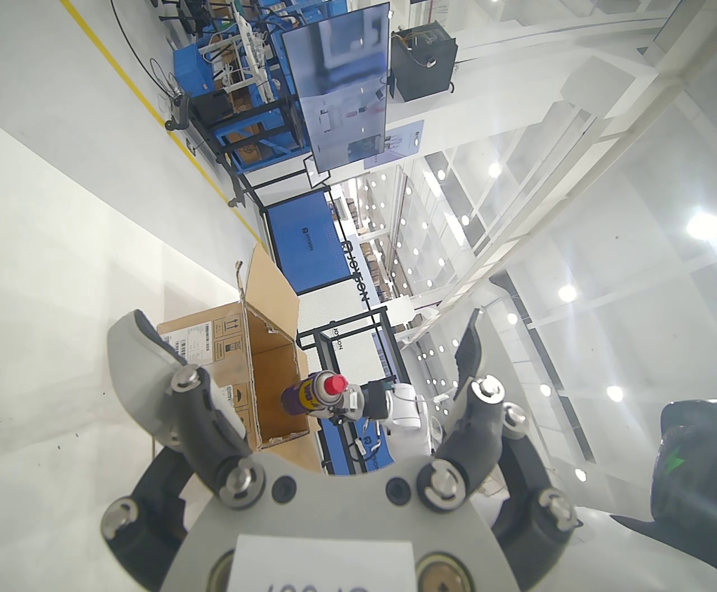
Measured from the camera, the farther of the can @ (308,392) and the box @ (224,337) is the can.
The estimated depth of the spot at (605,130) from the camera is 410 centimeters.
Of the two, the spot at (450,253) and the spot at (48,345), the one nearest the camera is the spot at (48,345).
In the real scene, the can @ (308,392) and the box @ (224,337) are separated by 18 centimeters, point to point.
